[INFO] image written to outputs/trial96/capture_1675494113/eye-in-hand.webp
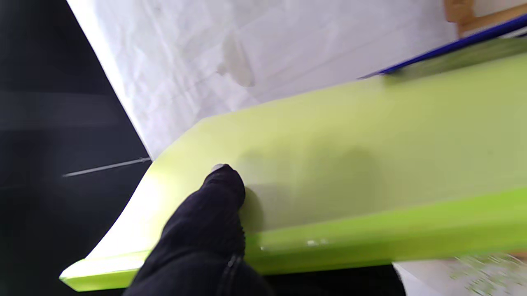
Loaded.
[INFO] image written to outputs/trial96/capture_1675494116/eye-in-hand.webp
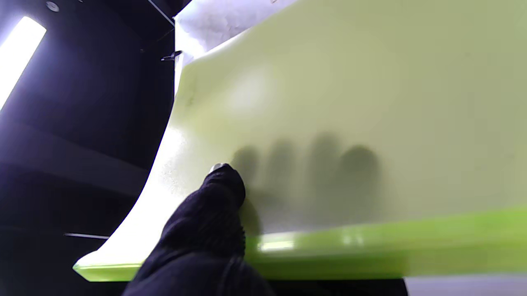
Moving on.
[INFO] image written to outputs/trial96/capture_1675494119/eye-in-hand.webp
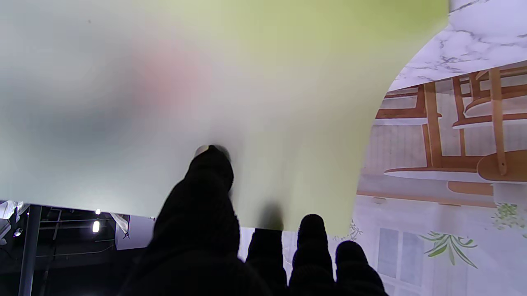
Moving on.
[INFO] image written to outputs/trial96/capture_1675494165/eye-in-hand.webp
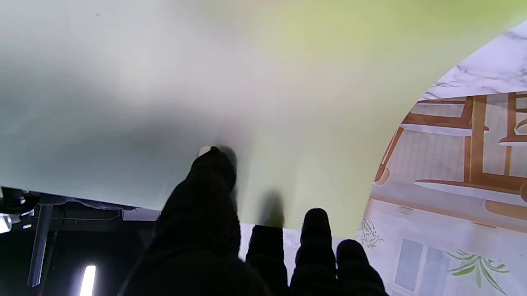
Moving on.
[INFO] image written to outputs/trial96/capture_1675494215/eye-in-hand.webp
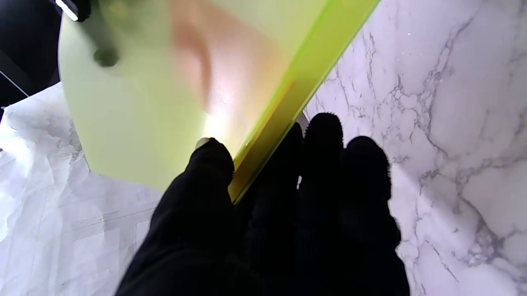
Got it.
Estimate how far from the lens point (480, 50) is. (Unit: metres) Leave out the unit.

0.16

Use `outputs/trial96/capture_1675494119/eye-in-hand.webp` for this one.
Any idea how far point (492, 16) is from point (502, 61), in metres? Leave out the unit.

0.10

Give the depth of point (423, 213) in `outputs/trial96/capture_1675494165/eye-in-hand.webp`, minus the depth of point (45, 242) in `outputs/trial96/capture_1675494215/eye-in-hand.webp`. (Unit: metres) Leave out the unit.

-0.13

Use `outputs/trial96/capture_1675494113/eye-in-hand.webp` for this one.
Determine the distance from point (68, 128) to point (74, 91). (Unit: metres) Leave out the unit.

0.47

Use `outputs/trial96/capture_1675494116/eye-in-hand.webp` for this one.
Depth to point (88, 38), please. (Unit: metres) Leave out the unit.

2.31

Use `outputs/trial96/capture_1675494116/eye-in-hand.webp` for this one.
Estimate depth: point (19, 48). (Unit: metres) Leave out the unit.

1.44

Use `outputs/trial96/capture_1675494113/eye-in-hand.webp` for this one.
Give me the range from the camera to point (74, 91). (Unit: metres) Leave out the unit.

2.14

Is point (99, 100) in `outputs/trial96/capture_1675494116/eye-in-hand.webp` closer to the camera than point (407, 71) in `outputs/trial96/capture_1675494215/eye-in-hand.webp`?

No

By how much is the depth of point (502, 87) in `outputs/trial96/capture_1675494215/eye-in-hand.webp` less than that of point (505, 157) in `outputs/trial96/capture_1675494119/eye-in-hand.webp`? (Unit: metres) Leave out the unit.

0.24

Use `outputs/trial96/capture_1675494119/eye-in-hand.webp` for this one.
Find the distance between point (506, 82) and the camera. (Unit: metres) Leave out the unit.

0.39

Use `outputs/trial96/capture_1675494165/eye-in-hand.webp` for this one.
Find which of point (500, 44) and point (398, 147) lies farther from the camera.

point (398, 147)

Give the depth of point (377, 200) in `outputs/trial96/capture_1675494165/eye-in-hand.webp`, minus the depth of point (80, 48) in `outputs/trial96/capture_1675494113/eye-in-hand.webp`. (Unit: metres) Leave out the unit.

-1.76

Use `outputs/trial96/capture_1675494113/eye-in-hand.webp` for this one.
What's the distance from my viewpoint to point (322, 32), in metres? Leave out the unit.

0.51

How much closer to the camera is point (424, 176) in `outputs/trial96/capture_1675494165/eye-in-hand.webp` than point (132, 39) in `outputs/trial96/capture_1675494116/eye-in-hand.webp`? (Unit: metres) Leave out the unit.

2.38

